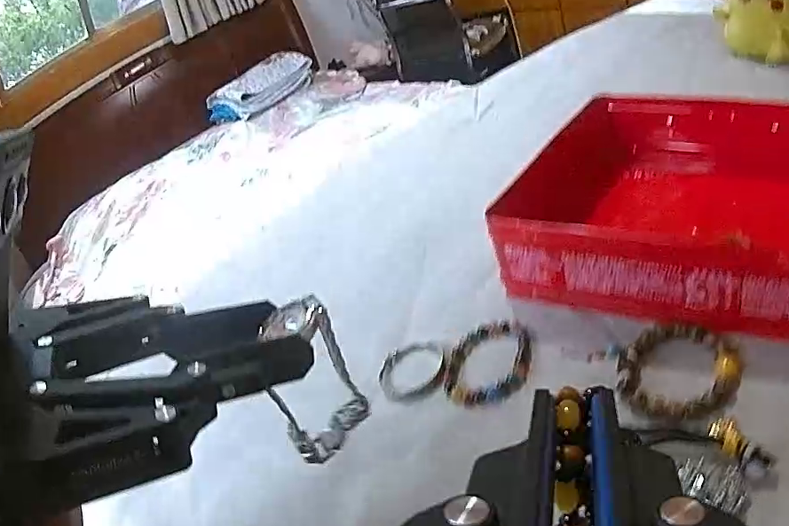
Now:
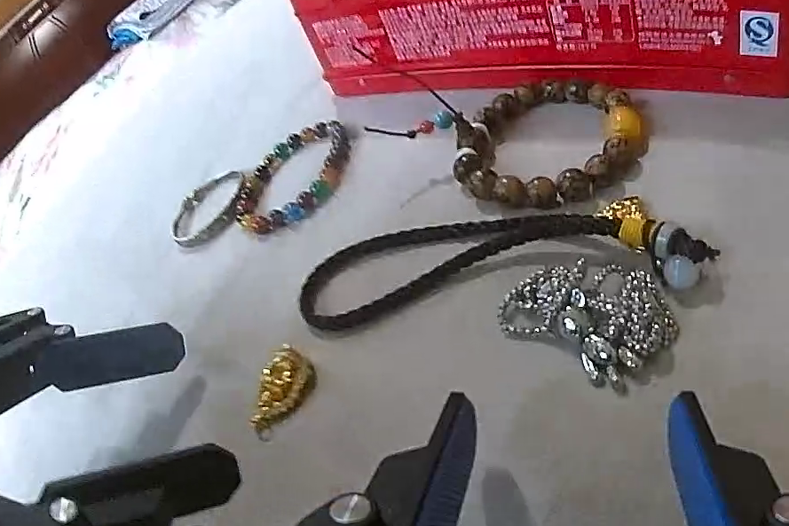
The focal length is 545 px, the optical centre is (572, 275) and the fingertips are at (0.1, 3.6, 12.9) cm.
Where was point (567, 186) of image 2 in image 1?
[691, 410]
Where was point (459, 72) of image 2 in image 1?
[611, 302]
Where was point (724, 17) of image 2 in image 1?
out of view
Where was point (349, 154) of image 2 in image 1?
[531, 354]
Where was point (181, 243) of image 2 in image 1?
[388, 393]
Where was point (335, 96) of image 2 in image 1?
[509, 294]
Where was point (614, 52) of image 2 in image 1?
[723, 313]
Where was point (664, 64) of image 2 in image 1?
[755, 323]
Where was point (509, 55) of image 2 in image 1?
[651, 301]
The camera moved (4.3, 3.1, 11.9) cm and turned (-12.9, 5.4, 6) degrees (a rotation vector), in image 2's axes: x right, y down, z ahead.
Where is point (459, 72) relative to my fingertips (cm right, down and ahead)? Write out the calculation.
Match in image 1: (611, 302)
Lens distortion: too large to triangulate
Estimated depth ≈ 23.6 cm
Right of the camera ≈ -5.3 cm
Down from the camera ≈ -9.4 cm
From the fingertips = (right, down, depth) - fingertips = (-5.3, -9.4, 23.6) - (0.1, 3.6, 12.9) = (-5.4, -13.0, 10.7) cm
Is that point where the fingertips would close? no
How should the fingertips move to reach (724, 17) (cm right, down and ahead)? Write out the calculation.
Match in image 1: out of view, so can't triangulate
Estimated depth ≈ 18.3 cm
Right of the camera ≈ 5.7 cm
Down from the camera ≈ -9.7 cm
From the fingertips = (right, down, depth) - fingertips = (5.7, -9.7, 18.3) - (0.1, 3.6, 12.9) = (5.6, -13.3, 5.4) cm
Is that point where the fingertips would close? no
